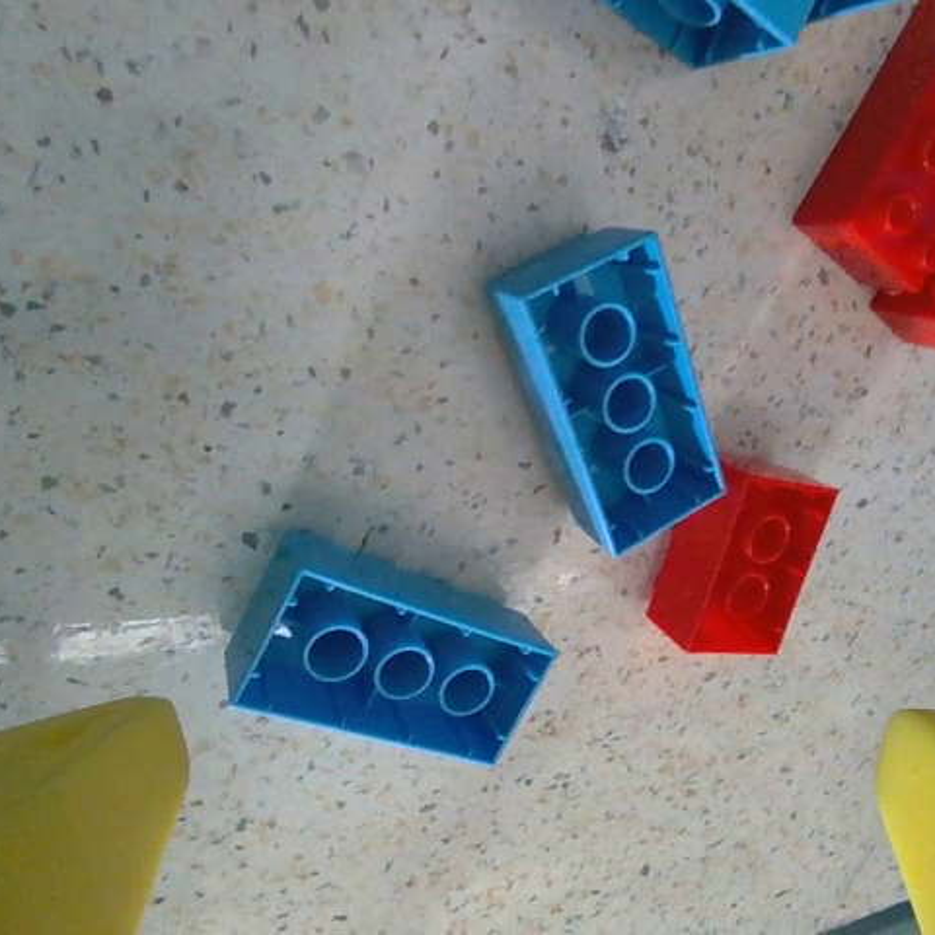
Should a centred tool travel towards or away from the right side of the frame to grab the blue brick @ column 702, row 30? towards
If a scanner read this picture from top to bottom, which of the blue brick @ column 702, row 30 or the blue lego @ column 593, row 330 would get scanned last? the blue lego
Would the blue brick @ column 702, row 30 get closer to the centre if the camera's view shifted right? yes
